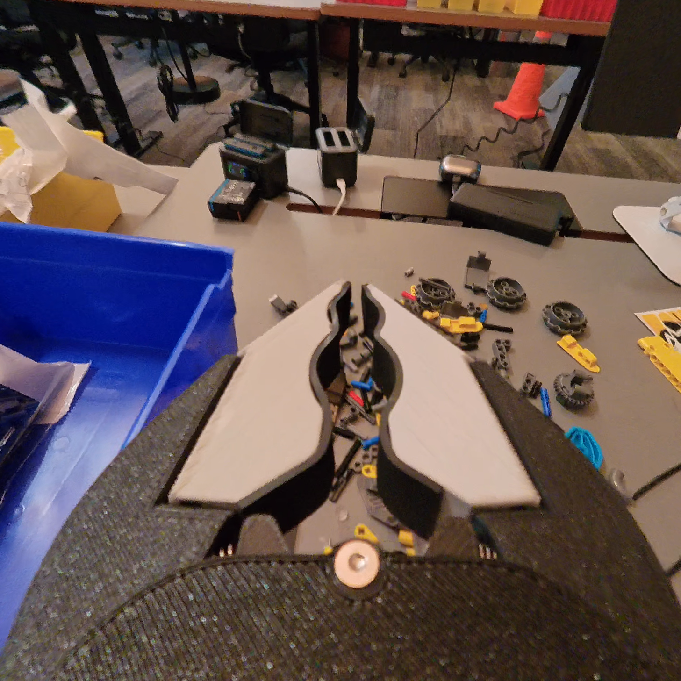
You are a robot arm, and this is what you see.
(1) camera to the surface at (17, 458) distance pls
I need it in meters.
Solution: 0.262 m
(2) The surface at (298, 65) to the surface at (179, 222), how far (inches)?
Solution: 141.2 in
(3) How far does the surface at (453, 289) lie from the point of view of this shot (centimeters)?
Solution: 35.3 cm
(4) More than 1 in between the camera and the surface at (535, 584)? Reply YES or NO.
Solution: YES
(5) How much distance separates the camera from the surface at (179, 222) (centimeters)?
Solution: 44.2 cm
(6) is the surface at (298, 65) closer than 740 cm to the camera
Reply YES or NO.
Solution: YES
